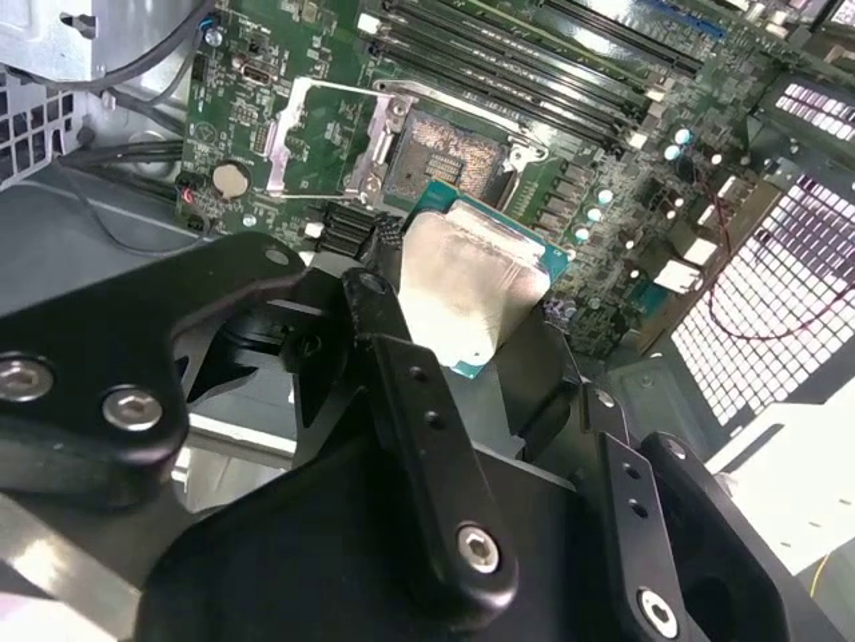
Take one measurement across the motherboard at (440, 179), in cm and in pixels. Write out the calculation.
Actual size ≈ 32.2 cm
Edge pixels: (182, 179), (756, 179)
Apparent size = 756 − 182 = 574 px
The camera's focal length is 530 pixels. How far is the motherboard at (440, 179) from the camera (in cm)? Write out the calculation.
Depth = focal length × actual size / apparent size = 530 × 32.2 / 574 = 29.7 cm
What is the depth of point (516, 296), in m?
0.148
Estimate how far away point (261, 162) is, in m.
0.305
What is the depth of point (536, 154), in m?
0.297
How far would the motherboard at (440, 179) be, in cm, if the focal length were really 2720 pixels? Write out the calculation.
Depth = focal length × actual size / apparent size = 2720 × 32.2 / 574 = 152.6 cm
